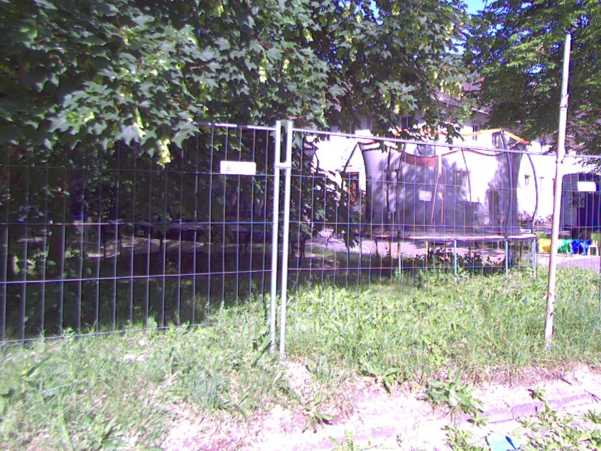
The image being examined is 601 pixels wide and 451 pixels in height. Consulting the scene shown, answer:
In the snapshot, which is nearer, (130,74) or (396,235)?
(130,74)

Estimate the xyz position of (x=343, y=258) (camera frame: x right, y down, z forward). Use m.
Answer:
(1.02, 0.73, 12.36)

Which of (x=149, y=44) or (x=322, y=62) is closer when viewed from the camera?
(x=149, y=44)

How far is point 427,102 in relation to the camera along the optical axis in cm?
629

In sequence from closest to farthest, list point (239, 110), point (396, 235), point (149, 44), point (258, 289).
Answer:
1. point (149, 44)
2. point (239, 110)
3. point (258, 289)
4. point (396, 235)

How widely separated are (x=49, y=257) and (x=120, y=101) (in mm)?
2868

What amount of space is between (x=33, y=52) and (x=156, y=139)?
75 cm

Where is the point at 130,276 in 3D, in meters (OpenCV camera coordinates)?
(-2.69, 0.78, 8.75)

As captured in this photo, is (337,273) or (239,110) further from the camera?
(337,273)

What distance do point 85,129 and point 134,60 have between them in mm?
470

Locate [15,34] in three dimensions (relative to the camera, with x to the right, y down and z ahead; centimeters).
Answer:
(-142, -92, 274)

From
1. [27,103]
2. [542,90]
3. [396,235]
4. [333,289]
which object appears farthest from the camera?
[542,90]

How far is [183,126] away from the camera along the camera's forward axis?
3154mm

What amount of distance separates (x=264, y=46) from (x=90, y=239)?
12.3 m

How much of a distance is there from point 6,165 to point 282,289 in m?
3.62

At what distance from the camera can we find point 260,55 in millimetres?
3901

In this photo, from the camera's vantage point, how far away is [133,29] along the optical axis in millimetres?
3314

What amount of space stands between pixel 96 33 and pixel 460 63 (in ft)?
9.46

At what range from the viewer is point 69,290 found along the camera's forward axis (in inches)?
238

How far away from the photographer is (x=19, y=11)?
274 cm

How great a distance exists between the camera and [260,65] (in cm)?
388

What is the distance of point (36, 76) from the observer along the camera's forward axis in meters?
3.01

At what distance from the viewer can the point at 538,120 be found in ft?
51.1
